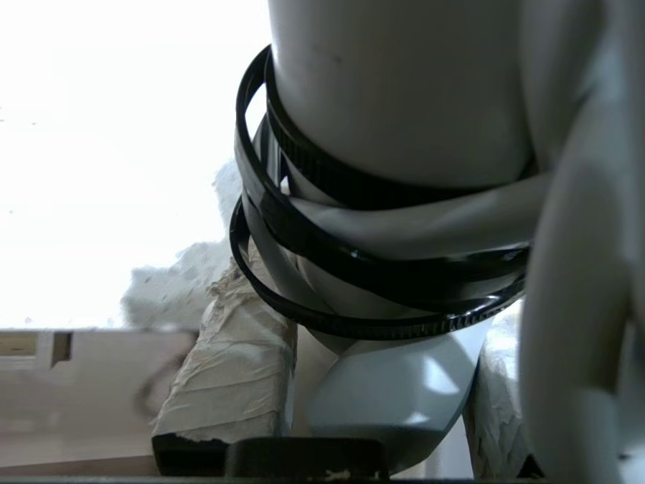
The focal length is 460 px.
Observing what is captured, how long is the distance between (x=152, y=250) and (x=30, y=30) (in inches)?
3.71

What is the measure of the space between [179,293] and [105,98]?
8.2 cm

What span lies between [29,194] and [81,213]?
0.060 feet

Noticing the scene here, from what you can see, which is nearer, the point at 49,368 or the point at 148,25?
the point at 148,25

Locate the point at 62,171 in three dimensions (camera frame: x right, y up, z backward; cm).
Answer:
(-9.9, 2.7, -17.4)

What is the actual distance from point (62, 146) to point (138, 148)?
0.088 ft

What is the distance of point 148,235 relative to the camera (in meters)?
0.18

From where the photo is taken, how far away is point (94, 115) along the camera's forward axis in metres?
0.18

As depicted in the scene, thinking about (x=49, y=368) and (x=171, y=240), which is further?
(x=49, y=368)

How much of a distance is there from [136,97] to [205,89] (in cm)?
2.8

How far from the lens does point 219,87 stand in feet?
0.65

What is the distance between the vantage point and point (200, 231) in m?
0.19

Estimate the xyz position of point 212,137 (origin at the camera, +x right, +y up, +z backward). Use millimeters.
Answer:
(-47, 44, -195)

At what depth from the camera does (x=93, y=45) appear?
181 millimetres

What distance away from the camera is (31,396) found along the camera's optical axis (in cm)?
62.7

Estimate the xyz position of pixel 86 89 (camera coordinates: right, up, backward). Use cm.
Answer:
(-9.2, 5.9, -17.9)

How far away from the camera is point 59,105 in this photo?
0.575 feet

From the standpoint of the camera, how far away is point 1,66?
0.556 feet

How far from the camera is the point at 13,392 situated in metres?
0.62

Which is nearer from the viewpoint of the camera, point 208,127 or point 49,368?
point 208,127

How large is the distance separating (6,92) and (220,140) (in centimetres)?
7.9
